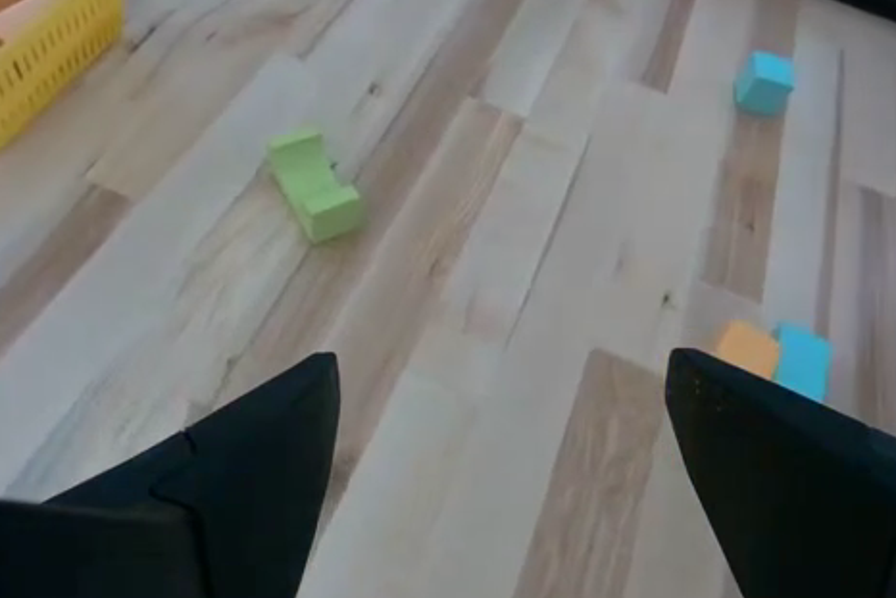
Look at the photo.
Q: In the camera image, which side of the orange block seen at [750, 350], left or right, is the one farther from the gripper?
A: Right
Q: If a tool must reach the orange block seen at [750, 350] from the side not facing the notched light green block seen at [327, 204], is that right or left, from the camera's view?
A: Right
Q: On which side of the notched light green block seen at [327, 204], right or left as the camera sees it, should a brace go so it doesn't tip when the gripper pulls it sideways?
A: Right
